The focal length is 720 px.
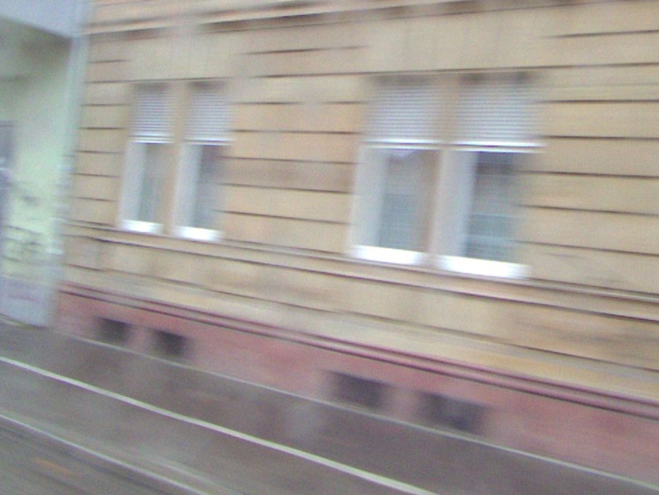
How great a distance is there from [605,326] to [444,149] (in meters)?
2.26

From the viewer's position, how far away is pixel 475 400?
21.4 ft

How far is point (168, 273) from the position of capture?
9155 mm

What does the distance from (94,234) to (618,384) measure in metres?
7.15

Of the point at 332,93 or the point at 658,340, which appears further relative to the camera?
the point at 332,93

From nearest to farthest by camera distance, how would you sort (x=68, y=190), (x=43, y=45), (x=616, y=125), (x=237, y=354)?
(x=616, y=125)
(x=237, y=354)
(x=68, y=190)
(x=43, y=45)

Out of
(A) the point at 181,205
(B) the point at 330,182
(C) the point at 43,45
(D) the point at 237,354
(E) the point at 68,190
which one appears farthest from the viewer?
(C) the point at 43,45

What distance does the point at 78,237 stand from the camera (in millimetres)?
10290

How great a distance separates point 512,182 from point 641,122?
5.33ft

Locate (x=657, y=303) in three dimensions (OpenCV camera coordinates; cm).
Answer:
(273, 45, 574)

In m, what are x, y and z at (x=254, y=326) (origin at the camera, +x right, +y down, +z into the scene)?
(-0.85, 0.87, 8.25)

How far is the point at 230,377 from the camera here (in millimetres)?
8267

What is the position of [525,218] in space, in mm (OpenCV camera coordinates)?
(1808, -261, 6485)

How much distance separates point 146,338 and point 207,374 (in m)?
1.31

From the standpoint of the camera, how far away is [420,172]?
8.00 m

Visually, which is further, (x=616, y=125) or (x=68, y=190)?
(x=68, y=190)

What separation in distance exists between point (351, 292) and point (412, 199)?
4.21 feet

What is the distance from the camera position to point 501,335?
21.4ft

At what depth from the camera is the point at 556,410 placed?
6077 millimetres

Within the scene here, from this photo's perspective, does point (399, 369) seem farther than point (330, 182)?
No

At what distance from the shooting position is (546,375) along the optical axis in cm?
620

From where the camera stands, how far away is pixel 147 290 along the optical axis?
9362mm

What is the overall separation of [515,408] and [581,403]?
0.61 meters
